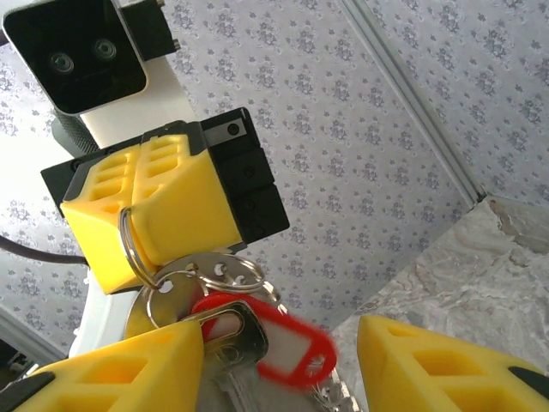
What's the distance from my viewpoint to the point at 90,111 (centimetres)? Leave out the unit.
16
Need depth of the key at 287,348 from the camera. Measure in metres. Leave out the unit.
0.10
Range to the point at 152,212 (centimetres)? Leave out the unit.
9
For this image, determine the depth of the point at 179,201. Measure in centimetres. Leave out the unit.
10
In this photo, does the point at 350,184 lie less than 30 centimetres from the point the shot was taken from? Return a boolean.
False
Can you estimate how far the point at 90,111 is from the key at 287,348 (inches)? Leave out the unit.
5
